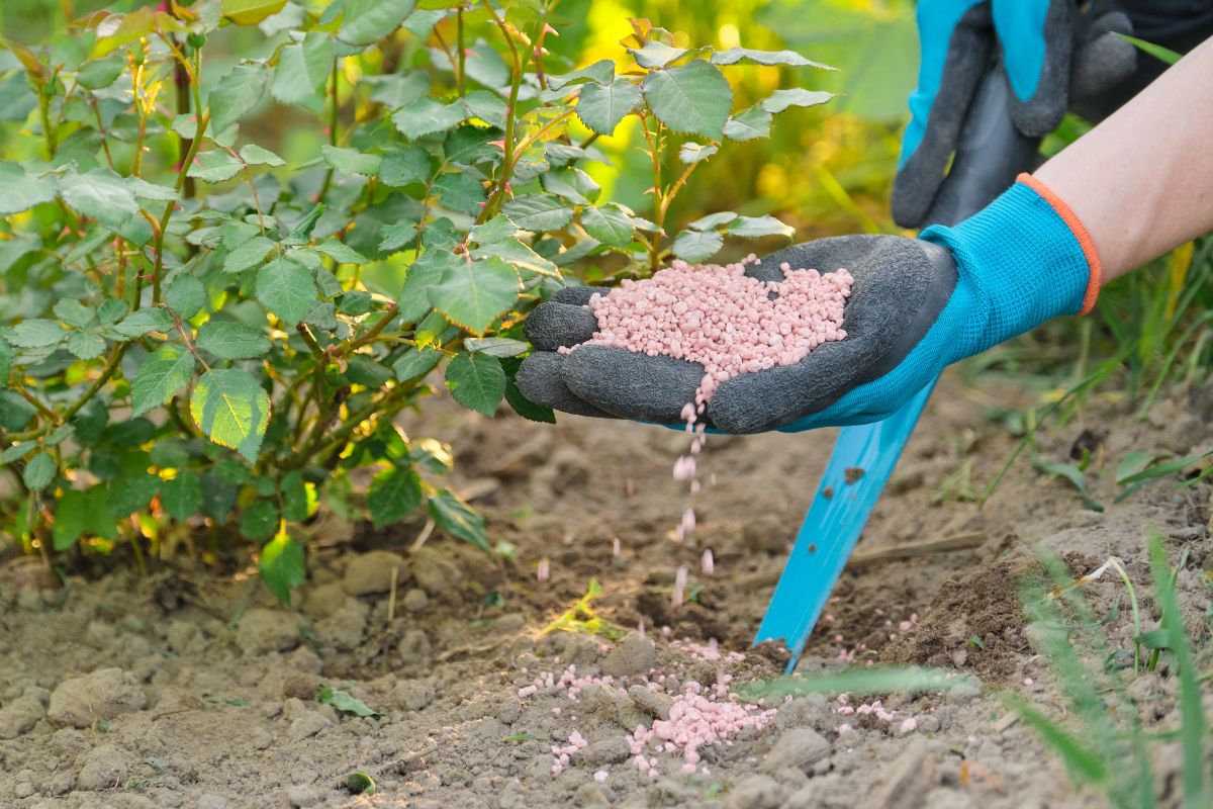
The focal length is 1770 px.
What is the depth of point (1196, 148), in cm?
72.3
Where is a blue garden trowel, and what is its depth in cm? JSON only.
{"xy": [891, 436], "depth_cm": 81.0}
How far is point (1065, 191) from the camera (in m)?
0.735
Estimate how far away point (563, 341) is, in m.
0.709
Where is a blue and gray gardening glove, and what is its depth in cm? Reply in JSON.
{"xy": [880, 326], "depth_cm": 68.9}
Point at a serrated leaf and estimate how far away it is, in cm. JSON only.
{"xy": [765, 59], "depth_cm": 67.8}
